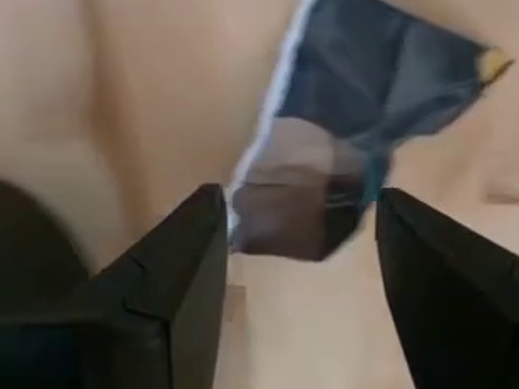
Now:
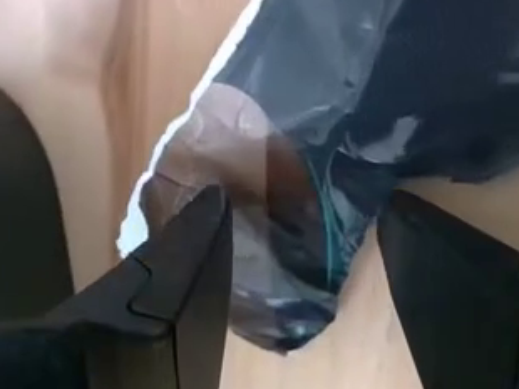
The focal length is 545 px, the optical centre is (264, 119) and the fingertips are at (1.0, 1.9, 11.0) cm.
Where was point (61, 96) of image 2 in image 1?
[47, 157]
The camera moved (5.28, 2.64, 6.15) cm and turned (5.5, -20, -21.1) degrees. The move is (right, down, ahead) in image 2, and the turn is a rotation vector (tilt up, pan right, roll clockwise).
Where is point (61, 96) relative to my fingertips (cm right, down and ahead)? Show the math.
Same point in image 1: (47, 157)
Lens distortion: small
With the camera's turn undone = (47, 157) rotated by (-5.5, 20, 21.1) degrees = (235, 163)
Shift in x = 235 - 61 = 174 px
Pixels from centre = 235 - 264 = -29 px
Depth = (focal length · move right - pixels from centre · move ahead) / shift = (545 · 5.28 - (-29) · 6.15) / 174 = (2877.6 - (-178.35)) / 174 = 3055.95 / 174 = 17.6 cm
Right of the camera = (x - centre x) · depth / focal length = (61 - 264) · 17.6 / 545 = -6.6 cm
Down from the camera = (y - centre y) · depth / focal length = (96 - 119) · 17.6 / 545 = -0.7 cm
From the fingertips = (right, down, depth) - fingertips = (-6.6, -0.7, 17.6) - (1.0, 1.9, 11.0) = (-7.6, -2.6, 6.6) cm
Would the fingertips close on that exact spot? no
